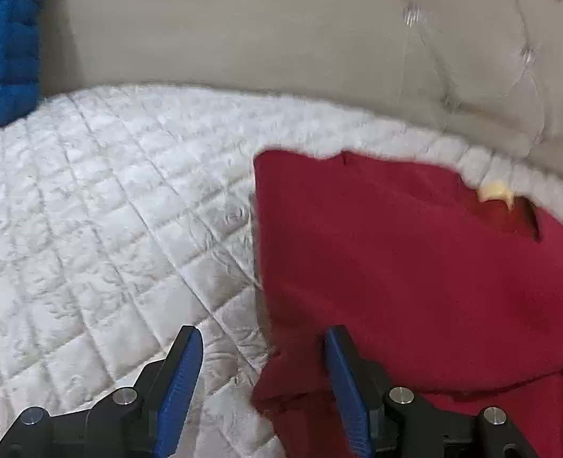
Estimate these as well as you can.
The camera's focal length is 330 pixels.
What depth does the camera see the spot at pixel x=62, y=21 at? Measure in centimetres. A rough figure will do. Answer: 29
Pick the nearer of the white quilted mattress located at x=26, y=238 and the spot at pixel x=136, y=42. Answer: white quilted mattress located at x=26, y=238
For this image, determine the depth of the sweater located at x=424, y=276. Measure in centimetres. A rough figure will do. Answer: 16
